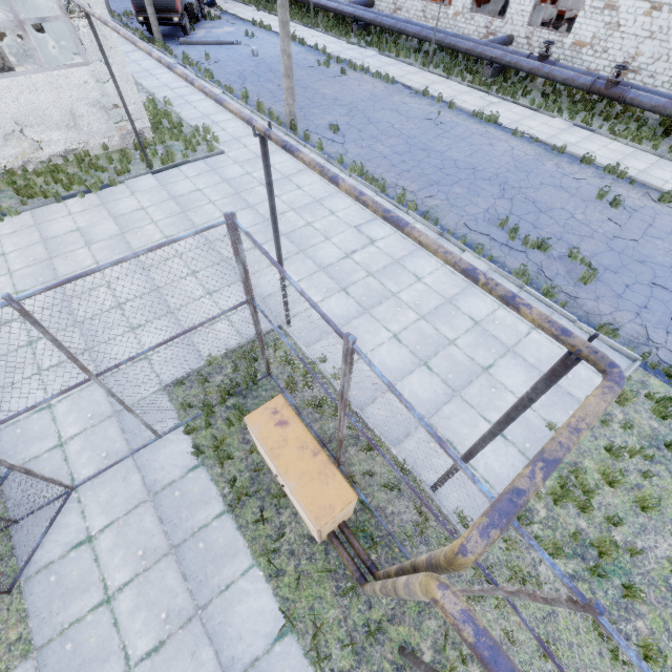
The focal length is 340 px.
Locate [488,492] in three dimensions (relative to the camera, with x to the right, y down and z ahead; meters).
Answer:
(1.11, 1.14, 2.44)

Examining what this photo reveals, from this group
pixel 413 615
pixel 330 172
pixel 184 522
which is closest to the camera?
pixel 330 172

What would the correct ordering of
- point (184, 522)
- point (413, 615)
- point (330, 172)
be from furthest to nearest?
point (184, 522), point (413, 615), point (330, 172)

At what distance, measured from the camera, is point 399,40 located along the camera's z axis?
25109 millimetres

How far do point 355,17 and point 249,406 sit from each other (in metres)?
31.6

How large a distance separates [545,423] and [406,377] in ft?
9.72

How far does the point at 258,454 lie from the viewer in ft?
20.8

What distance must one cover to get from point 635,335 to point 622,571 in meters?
5.69

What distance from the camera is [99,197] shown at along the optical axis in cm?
1161

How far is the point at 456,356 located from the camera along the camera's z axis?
7.97 m

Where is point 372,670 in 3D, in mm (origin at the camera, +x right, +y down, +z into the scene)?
(508, 4693, 4715)

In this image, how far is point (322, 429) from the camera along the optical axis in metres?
6.80

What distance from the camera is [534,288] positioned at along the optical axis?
9.36 meters

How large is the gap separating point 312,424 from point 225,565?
2.71 meters

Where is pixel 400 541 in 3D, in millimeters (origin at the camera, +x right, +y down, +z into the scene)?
(1037, 3296, 5395)

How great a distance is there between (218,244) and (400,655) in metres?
10.2

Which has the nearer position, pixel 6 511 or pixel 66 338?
pixel 6 511

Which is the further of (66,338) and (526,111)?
(526,111)

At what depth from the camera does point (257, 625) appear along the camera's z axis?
4973 mm

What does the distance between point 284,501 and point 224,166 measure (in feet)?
40.8

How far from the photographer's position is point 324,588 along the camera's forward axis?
5.26 m

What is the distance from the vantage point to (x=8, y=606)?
16.5 ft

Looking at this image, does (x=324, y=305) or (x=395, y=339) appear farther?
(x=324, y=305)
